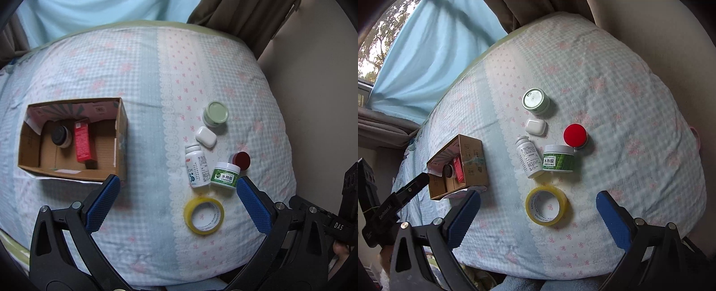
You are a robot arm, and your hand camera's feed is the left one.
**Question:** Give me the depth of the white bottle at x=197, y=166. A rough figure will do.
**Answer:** 0.31 m

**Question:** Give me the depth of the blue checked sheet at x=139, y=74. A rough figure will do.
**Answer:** 0.39 m

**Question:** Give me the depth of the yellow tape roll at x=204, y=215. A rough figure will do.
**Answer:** 0.32 m

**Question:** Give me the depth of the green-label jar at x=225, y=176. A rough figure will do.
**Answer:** 0.30 m

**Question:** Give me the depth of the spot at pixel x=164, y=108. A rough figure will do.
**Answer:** 0.38 m

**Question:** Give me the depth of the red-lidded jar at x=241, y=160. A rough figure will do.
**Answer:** 0.34 m

